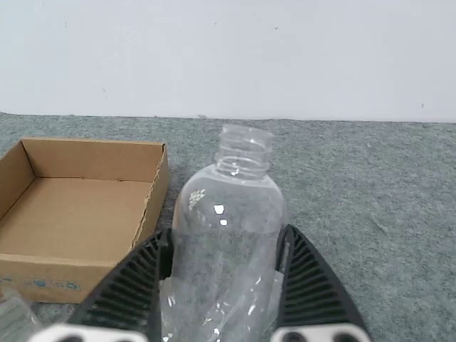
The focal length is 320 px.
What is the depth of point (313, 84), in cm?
46.7
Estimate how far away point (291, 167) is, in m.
0.41
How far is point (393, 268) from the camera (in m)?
0.29
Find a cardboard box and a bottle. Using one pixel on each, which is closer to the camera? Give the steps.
Cardboard box: pixel (81, 201), depth ~ 34.4 cm
Bottle: pixel (229, 220), depth ~ 11.9 cm
Compare the depths: 11.9 < 34.4
Closer to the camera: bottle
